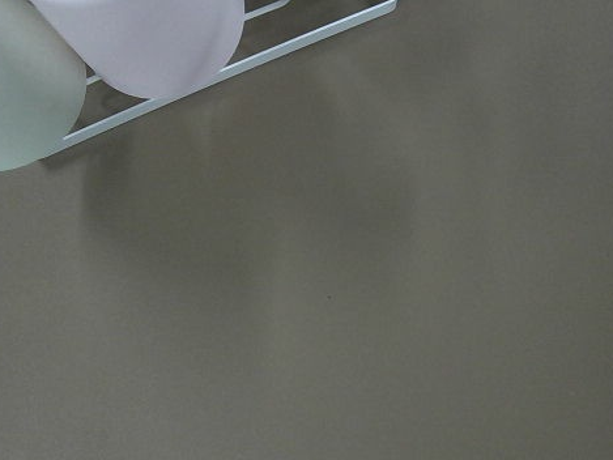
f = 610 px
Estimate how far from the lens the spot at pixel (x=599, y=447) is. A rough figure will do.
0.33m
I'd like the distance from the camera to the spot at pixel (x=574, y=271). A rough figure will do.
0.33m
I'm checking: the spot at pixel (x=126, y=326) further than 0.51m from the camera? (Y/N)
N
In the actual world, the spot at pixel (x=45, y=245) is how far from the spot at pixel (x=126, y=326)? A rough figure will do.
0.07m
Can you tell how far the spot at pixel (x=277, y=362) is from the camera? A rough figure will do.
0.34m
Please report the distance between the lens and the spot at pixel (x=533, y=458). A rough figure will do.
0.33m
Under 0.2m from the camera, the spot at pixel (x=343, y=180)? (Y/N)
N
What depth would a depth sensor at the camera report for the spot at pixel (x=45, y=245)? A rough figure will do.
0.35m
